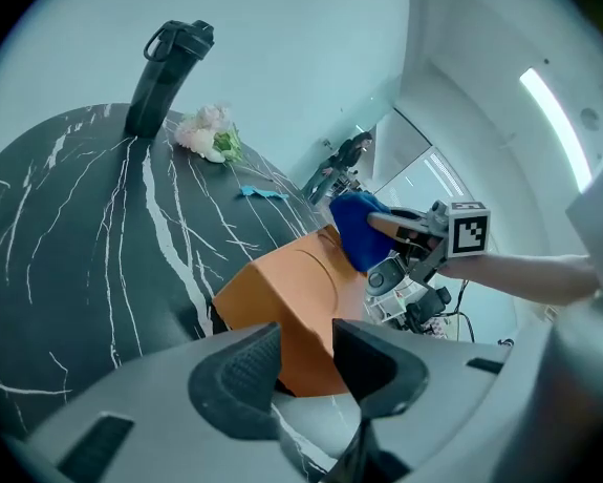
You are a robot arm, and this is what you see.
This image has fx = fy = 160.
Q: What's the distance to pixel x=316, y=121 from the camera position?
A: 1.41 meters
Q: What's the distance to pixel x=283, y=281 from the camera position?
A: 0.13 meters
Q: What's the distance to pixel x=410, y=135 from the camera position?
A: 2.06 meters
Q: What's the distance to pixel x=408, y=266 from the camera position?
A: 0.25 meters
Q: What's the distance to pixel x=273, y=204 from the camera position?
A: 0.38 meters
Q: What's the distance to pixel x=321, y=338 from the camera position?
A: 0.11 meters
